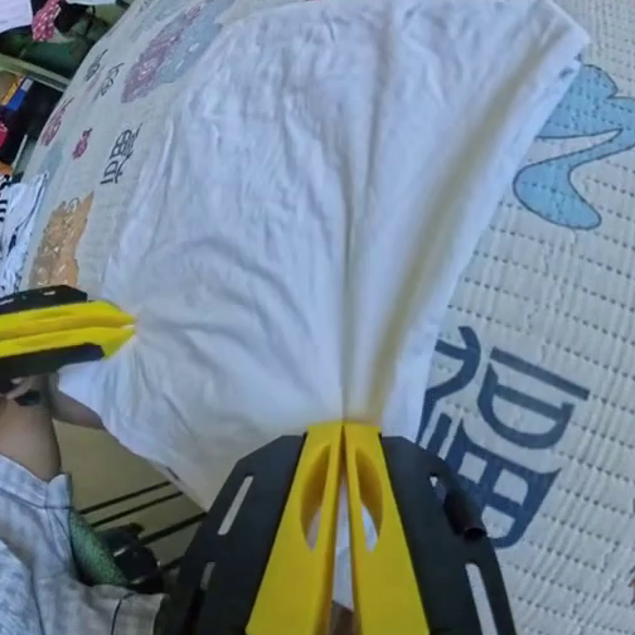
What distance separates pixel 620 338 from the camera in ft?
0.466

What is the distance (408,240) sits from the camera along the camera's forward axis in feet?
0.668

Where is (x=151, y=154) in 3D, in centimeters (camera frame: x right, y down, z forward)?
(-18.6, -19.8, 38.0)

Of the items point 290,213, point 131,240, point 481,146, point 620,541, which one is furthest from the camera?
point 131,240

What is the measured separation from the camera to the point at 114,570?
35.4 cm

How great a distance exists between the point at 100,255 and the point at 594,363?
49.0 cm

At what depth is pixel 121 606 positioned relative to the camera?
28.8cm

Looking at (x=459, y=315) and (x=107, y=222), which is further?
(x=107, y=222)

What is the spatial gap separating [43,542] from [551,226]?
2.128ft

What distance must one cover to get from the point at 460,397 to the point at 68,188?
663mm

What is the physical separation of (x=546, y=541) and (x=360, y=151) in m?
0.256

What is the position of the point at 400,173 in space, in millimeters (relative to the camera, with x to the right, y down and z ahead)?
(48, -91, 213)

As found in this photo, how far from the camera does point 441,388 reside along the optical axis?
18.2cm

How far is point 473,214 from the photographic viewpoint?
189 mm

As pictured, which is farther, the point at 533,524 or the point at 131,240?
the point at 131,240

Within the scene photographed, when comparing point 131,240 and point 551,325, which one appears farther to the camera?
point 131,240

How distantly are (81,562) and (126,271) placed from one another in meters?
0.421

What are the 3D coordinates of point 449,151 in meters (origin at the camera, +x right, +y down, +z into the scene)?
(0.077, -0.106, 0.206)

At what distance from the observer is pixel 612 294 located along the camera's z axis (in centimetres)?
14.8

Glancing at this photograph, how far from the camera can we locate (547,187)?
0.175 m

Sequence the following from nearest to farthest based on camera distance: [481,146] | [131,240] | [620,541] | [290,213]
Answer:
[620,541], [481,146], [290,213], [131,240]

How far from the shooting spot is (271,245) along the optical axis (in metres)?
0.248

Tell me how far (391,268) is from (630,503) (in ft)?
0.601
